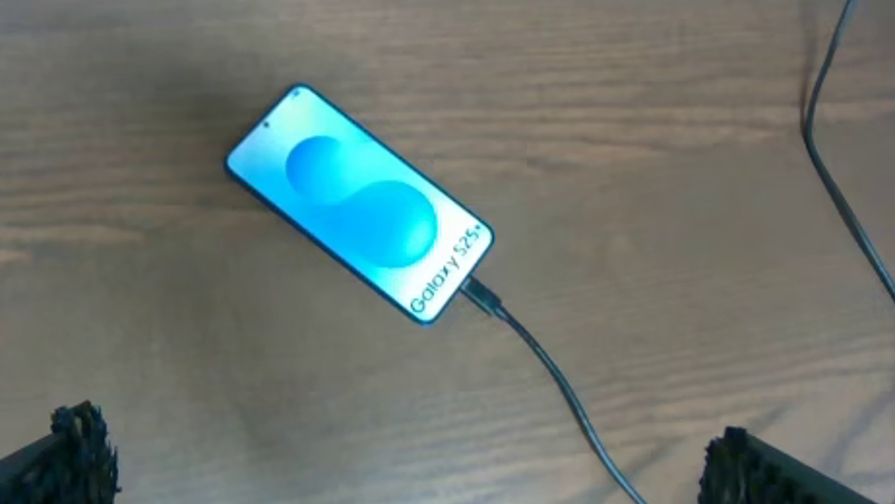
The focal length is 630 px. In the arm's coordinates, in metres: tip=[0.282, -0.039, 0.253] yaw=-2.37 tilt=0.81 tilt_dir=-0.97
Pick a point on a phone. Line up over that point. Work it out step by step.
Phone: pixel (314, 165)
Going straight down, the gripper lands at: (319, 466)
Error right in the picture ≈ -0.013 m
Error up in the picture ≈ 0.170 m
Picture right, in the arm's axes = (cos(yaw), sin(yaw)) = (cos(-2.37), sin(-2.37)) = (-0.717, -0.697)
Picture up, in the arm's axes = (-sin(yaw), cos(yaw)) = (0.697, -0.717)
Move = error right · picture right + error up · picture up = -0.013 · (-0.717, -0.697) + 0.170 · (0.697, -0.717) = (0.128, -0.113) m
Goal = tip + move = (0.282, -0.039) + (0.128, -0.113) = (0.410, -0.152) m
Length of the move = √(0.128² + (-0.113)²) = 0.171 m
Lined up before the move (within 0.02 m)? 0.171 ≥ 0.02, so no
